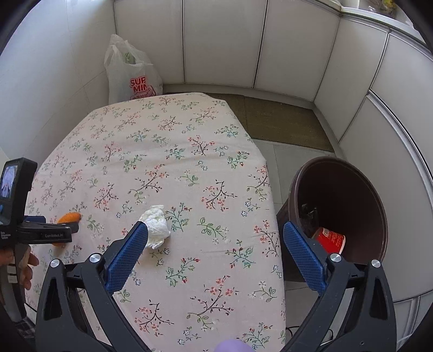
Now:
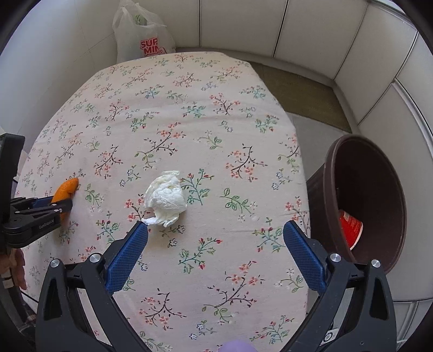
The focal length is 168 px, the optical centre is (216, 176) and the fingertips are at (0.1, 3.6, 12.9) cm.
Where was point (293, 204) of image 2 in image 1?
[261, 227]
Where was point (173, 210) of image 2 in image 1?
[159, 236]
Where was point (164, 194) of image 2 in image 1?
[151, 223]
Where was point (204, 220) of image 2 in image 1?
[185, 243]
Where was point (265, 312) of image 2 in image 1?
[243, 319]
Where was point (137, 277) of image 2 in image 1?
[132, 290]
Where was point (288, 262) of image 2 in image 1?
[259, 276]
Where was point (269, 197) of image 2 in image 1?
[239, 222]
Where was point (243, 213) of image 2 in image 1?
[217, 237]
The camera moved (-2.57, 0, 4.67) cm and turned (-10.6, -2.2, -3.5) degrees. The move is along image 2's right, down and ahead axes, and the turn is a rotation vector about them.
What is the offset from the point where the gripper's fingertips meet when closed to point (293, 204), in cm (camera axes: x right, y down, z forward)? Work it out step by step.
In image 1: (261, 227)
Lens distortion: too large to triangulate
Estimated depth ~ 19.6 cm
Right of the camera ~ 9.8 cm
Down from the camera ~ 3.6 cm
From the fingertips = (right, down, depth) - fingertips = (9.8, 3.6, 19.6) - (0.1, 3.6, 12.9) = (9.7, 0.0, 6.7) cm
Between the fingers? no
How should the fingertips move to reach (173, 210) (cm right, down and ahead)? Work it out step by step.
In image 1: (159, 236)
Lens distortion: too large to triangulate
Estimated depth ~ 16.3 cm
Right of the camera ~ -4.3 cm
Down from the camera ~ 3.4 cm
From the fingertips = (right, down, depth) - fingertips = (-4.3, 3.4, 16.3) - (0.1, 3.6, 12.9) = (-4.4, -0.2, 3.4) cm
Between the fingers? no
